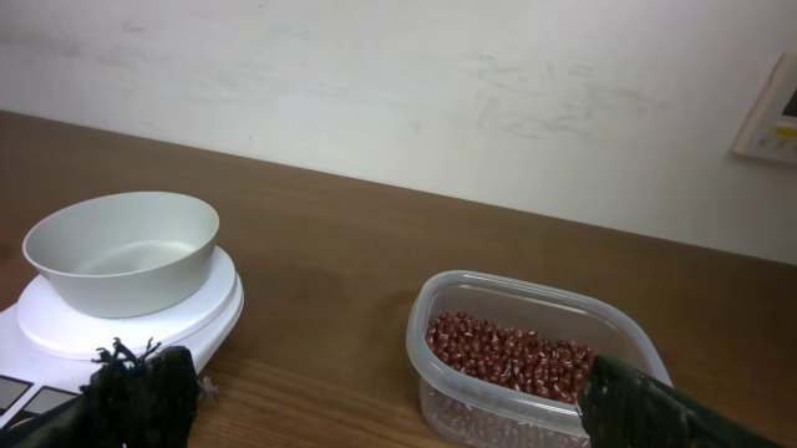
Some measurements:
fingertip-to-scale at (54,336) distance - 28.2 centimeters.
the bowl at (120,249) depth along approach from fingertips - 22.1 centimeters.
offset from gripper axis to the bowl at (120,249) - 23.1 centimeters left, 8.7 centimeters down.
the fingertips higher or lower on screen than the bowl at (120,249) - Lower.
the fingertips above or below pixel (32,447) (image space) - Above.
